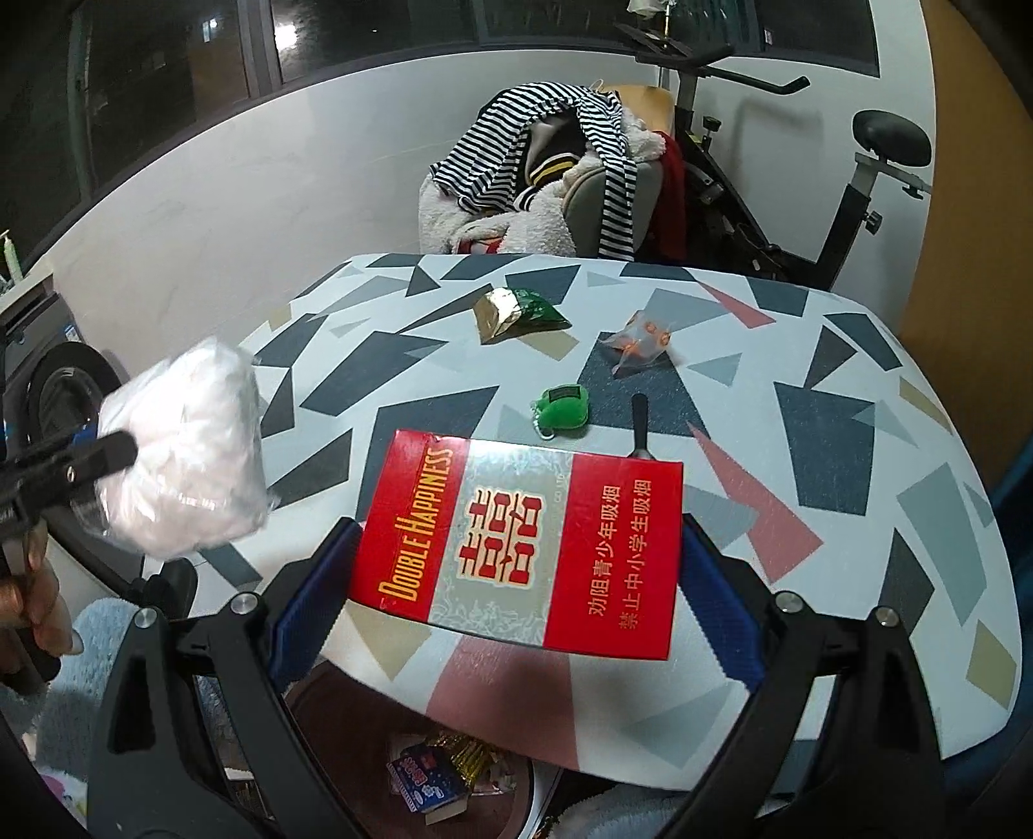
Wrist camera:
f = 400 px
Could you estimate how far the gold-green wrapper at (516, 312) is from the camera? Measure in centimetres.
roughly 40.3 centimetres

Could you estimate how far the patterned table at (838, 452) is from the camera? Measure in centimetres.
roughly 23.8 centimetres

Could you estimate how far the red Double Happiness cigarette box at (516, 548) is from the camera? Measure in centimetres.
roughly 9.7 centimetres

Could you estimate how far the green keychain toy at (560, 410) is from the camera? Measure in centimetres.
roughly 29.1 centimetres

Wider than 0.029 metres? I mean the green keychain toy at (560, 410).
yes

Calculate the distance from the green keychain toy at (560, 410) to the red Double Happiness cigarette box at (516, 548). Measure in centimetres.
roughly 20.0 centimetres

